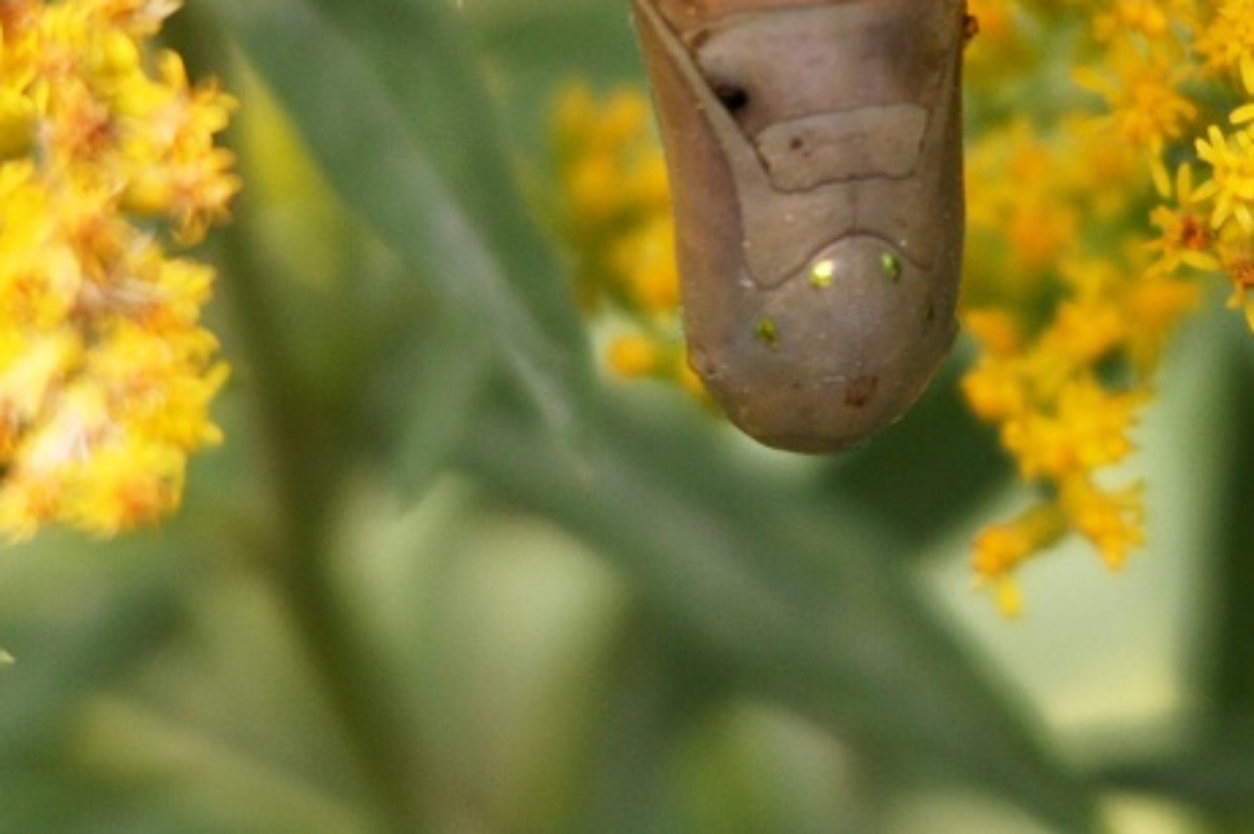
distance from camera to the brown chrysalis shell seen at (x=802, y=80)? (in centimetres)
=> 15.6 centimetres
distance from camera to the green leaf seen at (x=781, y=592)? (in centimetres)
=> 19.5 centimetres
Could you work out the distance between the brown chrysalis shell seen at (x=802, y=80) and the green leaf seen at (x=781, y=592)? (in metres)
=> 0.046 metres
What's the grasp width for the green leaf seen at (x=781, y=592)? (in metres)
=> 0.009 metres
